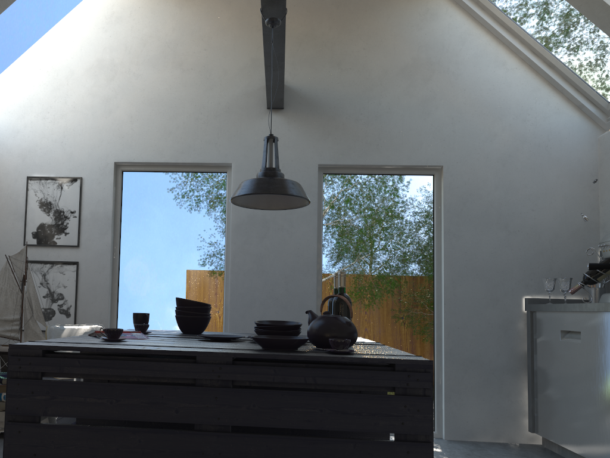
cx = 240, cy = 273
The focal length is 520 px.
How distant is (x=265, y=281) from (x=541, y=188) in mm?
2267

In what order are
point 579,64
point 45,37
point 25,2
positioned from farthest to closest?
point 25,2 > point 45,37 > point 579,64

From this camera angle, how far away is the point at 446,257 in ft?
13.3

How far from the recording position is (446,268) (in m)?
4.06

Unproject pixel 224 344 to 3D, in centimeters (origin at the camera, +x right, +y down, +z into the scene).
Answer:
(-7, 31, 227)

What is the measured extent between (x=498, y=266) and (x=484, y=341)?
59 cm

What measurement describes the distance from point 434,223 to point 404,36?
153 cm

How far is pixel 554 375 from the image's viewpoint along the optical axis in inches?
142

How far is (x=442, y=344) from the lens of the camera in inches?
160

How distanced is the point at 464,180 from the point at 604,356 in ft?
5.39

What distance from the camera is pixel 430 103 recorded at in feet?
13.7

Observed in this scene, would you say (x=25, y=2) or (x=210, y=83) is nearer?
(x=210, y=83)

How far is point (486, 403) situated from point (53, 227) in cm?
368

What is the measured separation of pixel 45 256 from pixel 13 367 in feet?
8.54

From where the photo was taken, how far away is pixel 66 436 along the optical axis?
6.04 feet

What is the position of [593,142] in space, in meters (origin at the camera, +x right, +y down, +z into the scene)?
(2.75, -1.02, 4.05)

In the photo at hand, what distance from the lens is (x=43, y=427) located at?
6.06 ft

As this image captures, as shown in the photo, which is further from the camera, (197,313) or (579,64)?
(579,64)

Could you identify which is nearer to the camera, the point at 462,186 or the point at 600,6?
the point at 600,6

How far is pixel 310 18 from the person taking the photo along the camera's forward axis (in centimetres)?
428

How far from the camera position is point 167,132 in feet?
14.1

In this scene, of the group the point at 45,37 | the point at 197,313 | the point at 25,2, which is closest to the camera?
the point at 197,313

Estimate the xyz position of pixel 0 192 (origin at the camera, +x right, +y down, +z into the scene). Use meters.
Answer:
(-2.01, -0.67, 4.37)
